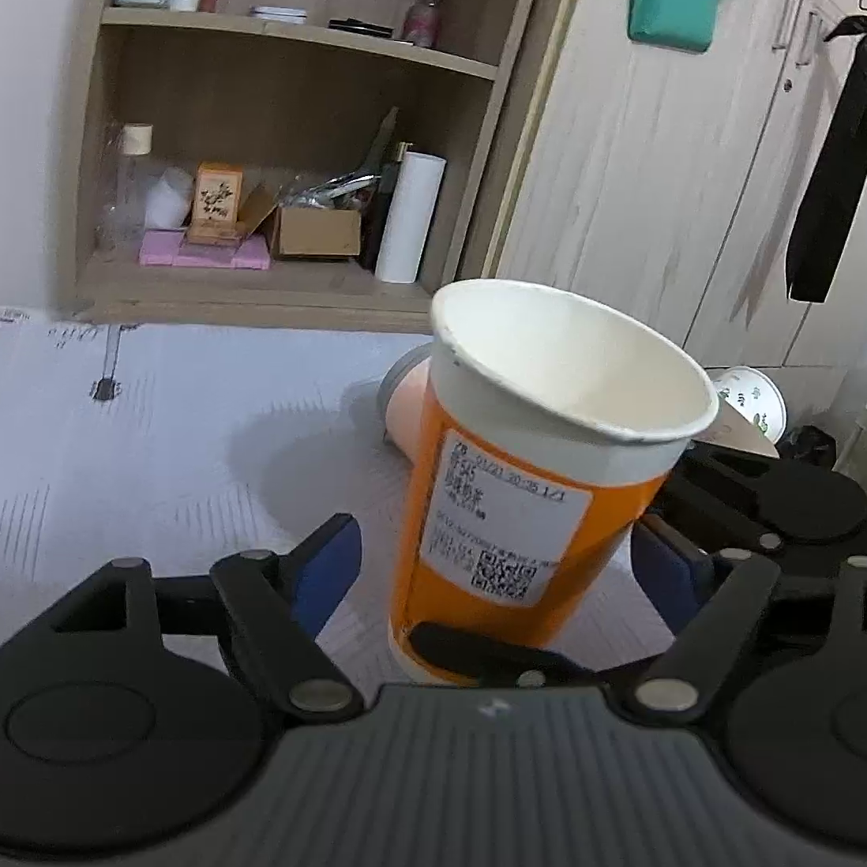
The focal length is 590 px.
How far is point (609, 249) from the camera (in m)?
0.756
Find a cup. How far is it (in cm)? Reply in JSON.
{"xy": [559, 410], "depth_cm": 12.1}
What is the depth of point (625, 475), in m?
0.133
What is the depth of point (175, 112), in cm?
70.0
